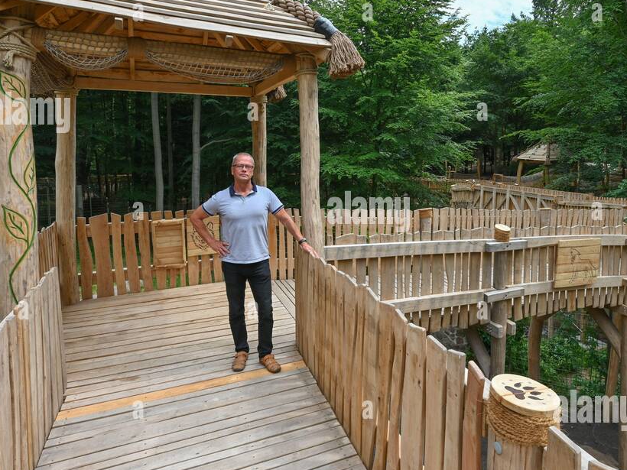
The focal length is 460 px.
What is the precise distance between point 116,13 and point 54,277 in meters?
2.48

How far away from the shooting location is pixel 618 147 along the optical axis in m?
16.3

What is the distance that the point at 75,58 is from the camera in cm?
509

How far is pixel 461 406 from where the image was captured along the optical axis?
6.68 feet

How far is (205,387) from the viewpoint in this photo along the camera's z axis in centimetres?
430

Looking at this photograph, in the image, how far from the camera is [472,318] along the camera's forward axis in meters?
6.36

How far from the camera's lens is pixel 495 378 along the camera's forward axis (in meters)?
1.81

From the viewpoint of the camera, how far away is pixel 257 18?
5.25 meters

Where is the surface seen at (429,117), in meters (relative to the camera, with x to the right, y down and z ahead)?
(4.20, -4.22, 16.13)

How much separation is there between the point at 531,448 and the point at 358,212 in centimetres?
1035

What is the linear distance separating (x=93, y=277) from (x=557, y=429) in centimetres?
705

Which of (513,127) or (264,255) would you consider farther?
(513,127)

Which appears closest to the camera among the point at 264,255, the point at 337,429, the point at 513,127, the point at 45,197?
the point at 337,429

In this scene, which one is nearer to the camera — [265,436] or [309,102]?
[265,436]

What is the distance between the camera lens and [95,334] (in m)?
5.76

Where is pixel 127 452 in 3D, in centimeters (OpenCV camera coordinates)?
(-132, 158, 346)

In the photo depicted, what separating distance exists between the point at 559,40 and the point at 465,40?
72.0ft

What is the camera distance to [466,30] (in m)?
18.3

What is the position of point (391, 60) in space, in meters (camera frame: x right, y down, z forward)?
(2.78, -6.04, 15.84)

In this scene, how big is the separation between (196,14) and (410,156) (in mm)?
13077

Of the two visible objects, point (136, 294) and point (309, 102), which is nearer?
point (309, 102)

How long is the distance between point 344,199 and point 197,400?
14.1 m

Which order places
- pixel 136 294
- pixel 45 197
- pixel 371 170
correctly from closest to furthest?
pixel 136 294 → pixel 371 170 → pixel 45 197
